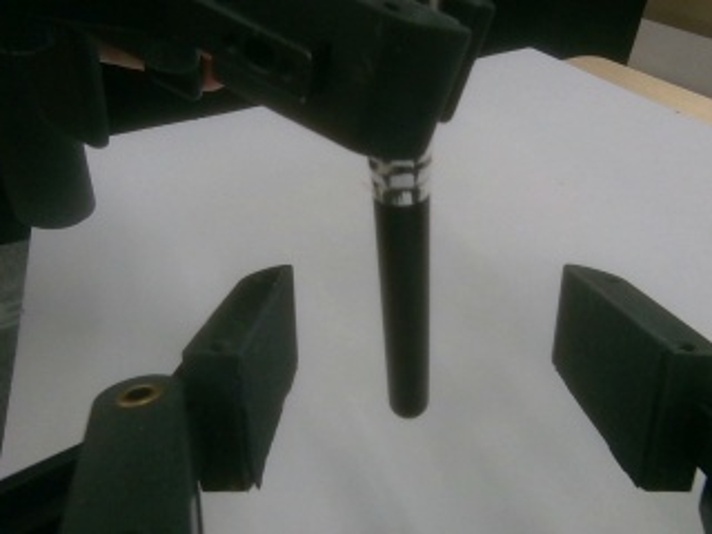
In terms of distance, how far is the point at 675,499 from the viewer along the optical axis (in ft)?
0.547

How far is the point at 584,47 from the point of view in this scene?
1.067 m

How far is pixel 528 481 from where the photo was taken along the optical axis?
0.578ft

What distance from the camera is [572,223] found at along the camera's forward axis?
28.8 centimetres

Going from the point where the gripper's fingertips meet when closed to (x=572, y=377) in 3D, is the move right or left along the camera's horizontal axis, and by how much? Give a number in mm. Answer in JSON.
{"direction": "right", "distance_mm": 28}

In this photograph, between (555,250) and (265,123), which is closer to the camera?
(555,250)

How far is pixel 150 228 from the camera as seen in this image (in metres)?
0.314

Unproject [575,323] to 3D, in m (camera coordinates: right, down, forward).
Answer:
(0.043, 0.011, 0.092)

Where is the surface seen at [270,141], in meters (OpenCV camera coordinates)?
(-0.068, -0.101, 0.393)

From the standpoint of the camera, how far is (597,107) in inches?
15.83

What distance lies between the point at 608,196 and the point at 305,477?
9.97 inches

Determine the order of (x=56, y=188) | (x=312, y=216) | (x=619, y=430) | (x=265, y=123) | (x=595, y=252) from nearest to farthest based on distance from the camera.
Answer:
1. (x=619, y=430)
2. (x=56, y=188)
3. (x=595, y=252)
4. (x=312, y=216)
5. (x=265, y=123)

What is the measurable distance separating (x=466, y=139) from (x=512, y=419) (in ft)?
0.801

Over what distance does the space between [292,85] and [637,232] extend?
265 millimetres

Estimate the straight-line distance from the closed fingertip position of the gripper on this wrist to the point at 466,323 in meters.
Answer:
0.131

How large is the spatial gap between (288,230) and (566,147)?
0.218 meters

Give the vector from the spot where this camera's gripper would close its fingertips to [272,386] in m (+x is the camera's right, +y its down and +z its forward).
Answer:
(-0.030, 0.014, -0.026)

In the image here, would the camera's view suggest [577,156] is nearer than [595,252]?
No

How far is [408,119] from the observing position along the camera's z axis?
8.0 cm

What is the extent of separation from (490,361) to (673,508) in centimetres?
8.5

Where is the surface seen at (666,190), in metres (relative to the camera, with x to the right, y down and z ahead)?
(0.205, -0.051, 0.307)

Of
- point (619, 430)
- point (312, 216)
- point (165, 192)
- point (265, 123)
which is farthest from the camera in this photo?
point (265, 123)

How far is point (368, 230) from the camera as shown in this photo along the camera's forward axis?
0.297m

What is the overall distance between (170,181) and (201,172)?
0.074ft

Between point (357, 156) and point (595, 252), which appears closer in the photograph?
point (595, 252)

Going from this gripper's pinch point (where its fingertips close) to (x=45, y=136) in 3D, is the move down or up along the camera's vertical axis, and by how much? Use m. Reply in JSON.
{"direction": "up", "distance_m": 0.049}

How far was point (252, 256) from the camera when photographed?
11.20 inches
